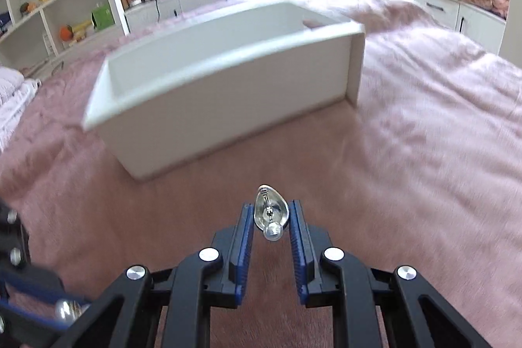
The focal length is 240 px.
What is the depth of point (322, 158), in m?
0.238
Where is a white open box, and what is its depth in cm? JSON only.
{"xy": [230, 83], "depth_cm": 20.7}
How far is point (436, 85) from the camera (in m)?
0.314
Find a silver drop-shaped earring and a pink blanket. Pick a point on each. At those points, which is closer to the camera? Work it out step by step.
Silver drop-shaped earring: at (269, 210), depth ~ 11.5 cm
Pink blanket: at (448, 169), depth ~ 20.8 cm
Compare the depths: 11.5 < 20.8
Closer: silver drop-shaped earring
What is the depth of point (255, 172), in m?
0.233
